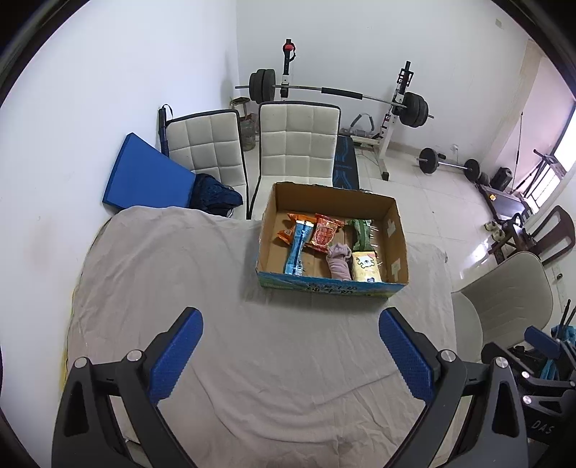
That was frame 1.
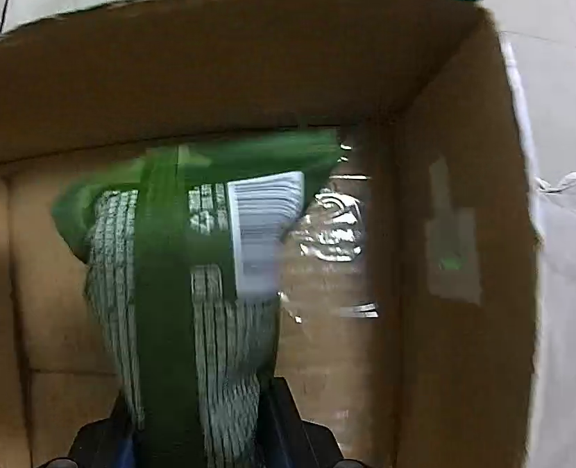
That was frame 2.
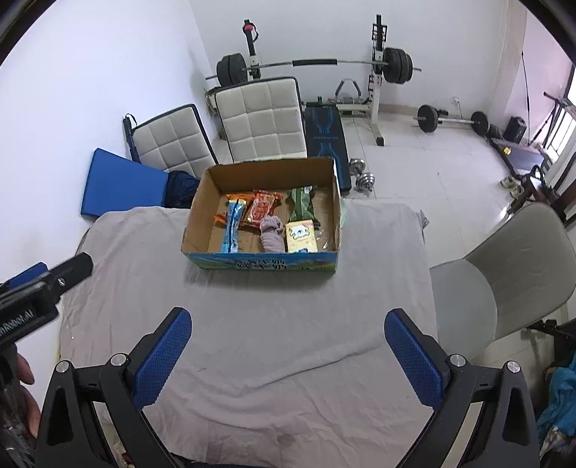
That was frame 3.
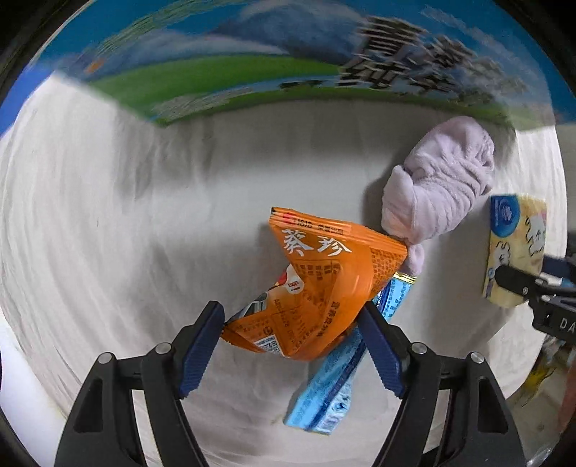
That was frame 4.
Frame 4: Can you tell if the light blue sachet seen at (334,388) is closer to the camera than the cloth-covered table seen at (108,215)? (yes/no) yes
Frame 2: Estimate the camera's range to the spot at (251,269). 9.4 cm
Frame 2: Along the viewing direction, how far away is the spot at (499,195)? 11.0 cm
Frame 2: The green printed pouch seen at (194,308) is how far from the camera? 8.8 cm
